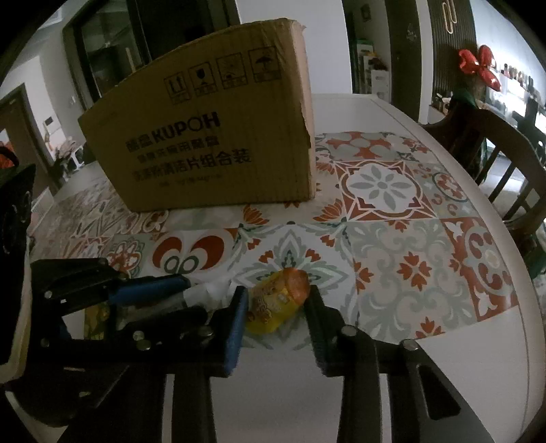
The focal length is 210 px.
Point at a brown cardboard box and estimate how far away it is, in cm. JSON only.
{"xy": [212, 136], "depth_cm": 14.0}
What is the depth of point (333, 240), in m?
0.154
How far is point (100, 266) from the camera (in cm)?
11.4
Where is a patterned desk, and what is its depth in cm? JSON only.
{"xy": [386, 239], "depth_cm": 14.5}
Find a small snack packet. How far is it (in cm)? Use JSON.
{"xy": [278, 302], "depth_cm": 11.0}
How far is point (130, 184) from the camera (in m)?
0.188
